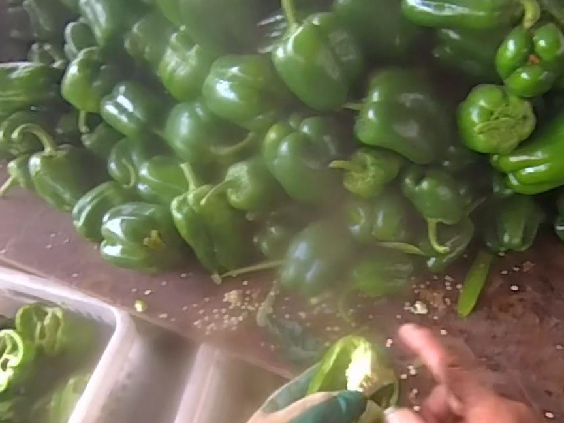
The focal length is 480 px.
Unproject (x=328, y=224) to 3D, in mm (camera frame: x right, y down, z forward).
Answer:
(50, 14, 509)

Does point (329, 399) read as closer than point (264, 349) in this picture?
Yes

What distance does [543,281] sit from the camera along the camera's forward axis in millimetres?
514

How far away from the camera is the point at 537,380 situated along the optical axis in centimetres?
45.7

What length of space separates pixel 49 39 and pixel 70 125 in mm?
186

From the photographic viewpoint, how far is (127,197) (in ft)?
1.90

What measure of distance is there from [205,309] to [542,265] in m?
0.38

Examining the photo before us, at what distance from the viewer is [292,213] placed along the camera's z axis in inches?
20.45

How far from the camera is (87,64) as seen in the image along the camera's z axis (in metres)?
0.58

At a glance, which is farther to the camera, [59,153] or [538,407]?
[59,153]

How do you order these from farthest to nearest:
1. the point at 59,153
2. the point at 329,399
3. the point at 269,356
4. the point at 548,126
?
1. the point at 59,153
2. the point at 269,356
3. the point at 548,126
4. the point at 329,399

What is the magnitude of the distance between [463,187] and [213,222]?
0.28 metres

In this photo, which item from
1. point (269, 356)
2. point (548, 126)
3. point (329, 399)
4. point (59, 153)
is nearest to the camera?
point (329, 399)

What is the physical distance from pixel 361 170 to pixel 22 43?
65.2 centimetres

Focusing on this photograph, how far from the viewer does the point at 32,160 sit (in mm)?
588

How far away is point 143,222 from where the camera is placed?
1.671 ft

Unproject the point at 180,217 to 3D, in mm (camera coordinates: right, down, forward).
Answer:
(-103, 5, 498)

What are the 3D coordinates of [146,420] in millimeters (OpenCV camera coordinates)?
(-185, 288, 681)

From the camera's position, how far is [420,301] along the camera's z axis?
51.0 centimetres

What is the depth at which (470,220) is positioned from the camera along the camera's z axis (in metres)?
0.52

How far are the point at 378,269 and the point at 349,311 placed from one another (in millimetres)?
58

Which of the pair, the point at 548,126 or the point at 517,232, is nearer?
the point at 548,126

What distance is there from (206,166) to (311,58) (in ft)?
0.57
